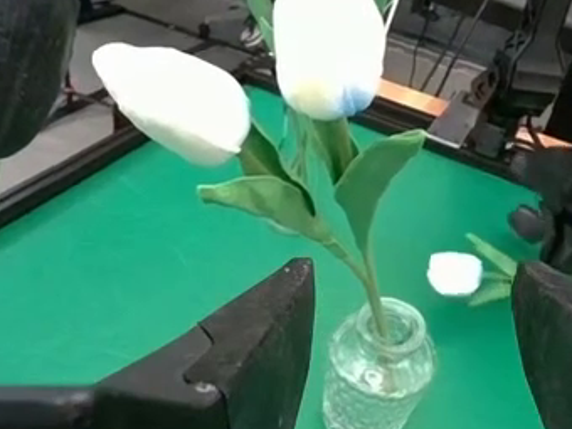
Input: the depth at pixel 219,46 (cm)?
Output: 295.5 centimetres
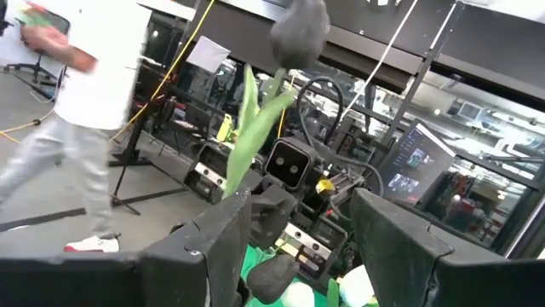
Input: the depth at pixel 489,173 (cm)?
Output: 317.5 centimetres
